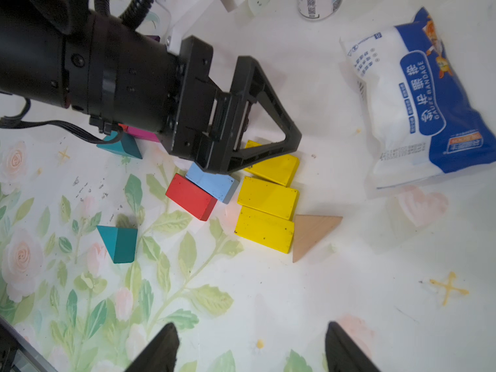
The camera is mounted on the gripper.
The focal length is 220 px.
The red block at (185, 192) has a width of 1.2 inches.
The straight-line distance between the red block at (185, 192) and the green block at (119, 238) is 3.9 inches.
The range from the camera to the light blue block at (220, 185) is 9.9 inches.
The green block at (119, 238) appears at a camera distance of 10.8 inches.
